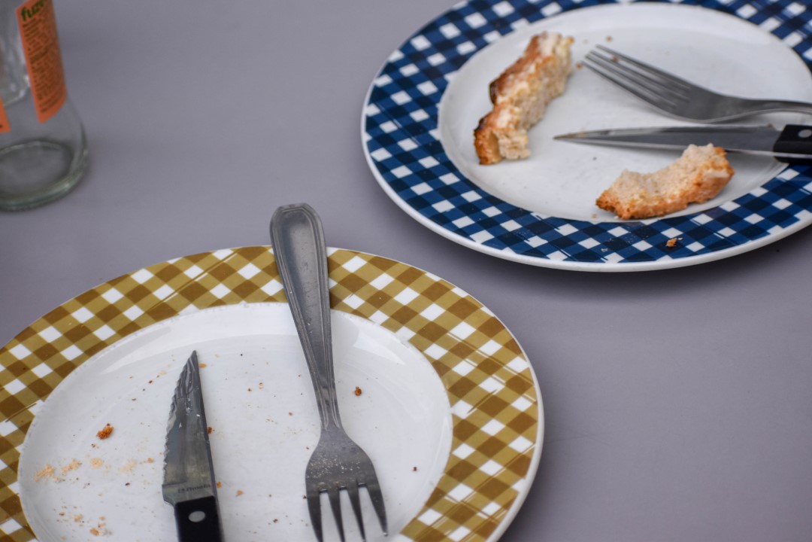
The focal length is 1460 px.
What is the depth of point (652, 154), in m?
0.626
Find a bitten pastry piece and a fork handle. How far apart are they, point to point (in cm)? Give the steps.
Bitten pastry piece: pixel (668, 185), depth ≈ 58.8 cm
Fork handle: pixel (307, 296), depth ≈ 55.5 cm
Gap in the image plane ≈ 14.9 cm
Depth gap = 58.8 - 55.5 = 3.3 cm
Total distance = √(gap in the image plane² + depth gap²) = √(14.9² + 3.3²) = 15.3 cm
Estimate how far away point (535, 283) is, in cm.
58.0
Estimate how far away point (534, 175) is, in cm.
62.4
